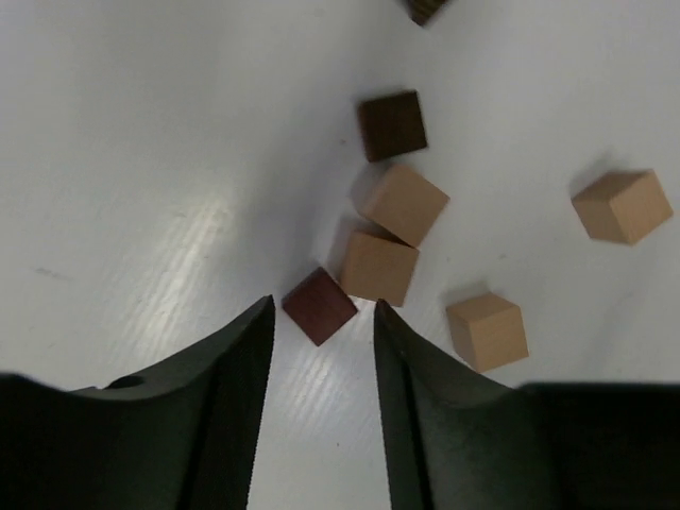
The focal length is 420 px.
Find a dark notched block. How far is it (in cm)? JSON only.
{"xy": [317, 305], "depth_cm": 21.3}
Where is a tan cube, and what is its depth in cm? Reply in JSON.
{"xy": [624, 206], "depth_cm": 21.4}
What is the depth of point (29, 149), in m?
0.194
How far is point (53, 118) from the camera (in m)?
0.193
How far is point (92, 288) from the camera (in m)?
0.208
